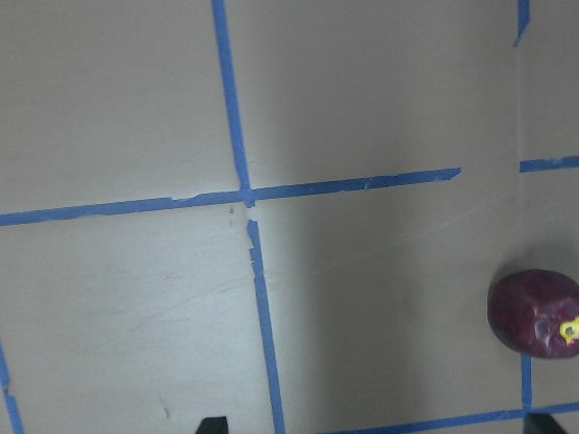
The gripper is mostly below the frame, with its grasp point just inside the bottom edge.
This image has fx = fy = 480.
Looking through the camera, the maroon apple is about 0.380 meters away.
Relative to the end effector, the maroon apple falls on the right.
